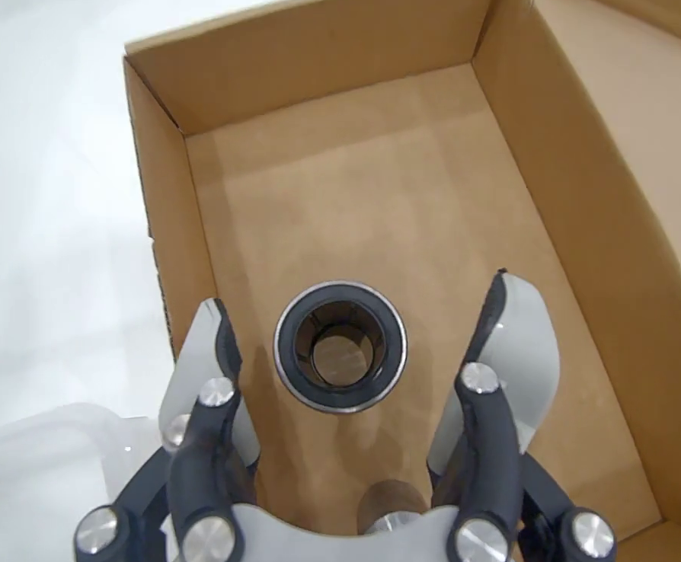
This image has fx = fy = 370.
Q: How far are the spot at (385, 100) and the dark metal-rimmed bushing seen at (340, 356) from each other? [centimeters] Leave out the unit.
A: 16.8
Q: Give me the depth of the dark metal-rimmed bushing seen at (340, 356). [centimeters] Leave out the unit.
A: 20.2
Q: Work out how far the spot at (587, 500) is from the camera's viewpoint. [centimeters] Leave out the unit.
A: 17.4
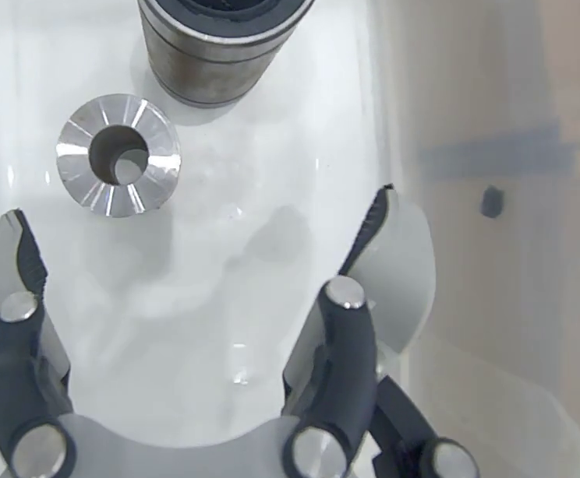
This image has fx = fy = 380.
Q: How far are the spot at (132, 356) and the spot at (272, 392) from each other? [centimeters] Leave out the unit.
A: 6.4
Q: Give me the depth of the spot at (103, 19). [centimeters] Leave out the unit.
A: 13.5
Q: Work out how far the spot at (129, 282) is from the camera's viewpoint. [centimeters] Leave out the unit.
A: 15.1
